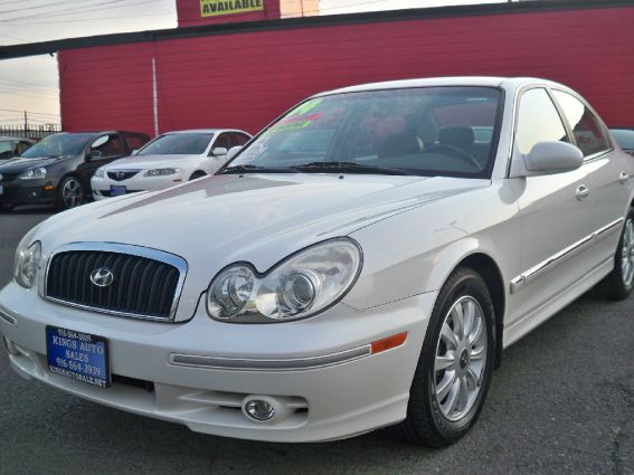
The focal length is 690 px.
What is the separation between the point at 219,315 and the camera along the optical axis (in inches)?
90.7

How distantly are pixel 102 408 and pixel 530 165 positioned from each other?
7.61 feet

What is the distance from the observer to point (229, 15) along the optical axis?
27621mm

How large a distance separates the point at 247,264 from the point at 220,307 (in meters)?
0.17

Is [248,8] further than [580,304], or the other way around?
[248,8]

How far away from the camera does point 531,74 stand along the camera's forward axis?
1498 cm

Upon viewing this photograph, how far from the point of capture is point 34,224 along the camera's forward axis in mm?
10468

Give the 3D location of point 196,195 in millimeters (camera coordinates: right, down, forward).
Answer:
(-576, -203, 3296)

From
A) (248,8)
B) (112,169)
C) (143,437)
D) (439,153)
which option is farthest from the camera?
(248,8)

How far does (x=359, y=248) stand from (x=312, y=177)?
1.11 m

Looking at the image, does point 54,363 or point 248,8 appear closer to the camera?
point 54,363

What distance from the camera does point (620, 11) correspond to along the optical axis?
14364 mm

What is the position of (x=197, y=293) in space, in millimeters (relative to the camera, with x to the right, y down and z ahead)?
(-405, 189, 2340)

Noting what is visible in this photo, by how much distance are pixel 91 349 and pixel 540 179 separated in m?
2.33

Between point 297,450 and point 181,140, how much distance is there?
9.59 metres

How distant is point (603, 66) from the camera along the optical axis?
14558 mm

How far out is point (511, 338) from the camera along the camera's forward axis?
329 centimetres

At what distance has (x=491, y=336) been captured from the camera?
298 cm

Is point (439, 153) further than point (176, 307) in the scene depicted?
Yes

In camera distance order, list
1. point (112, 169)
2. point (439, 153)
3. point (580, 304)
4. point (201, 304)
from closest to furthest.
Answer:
point (201, 304), point (439, 153), point (580, 304), point (112, 169)

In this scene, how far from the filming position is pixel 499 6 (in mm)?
14937

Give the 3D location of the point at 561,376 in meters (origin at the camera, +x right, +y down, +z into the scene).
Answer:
(1.25, 0.71, 3.54)

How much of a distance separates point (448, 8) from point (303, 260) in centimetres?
1424
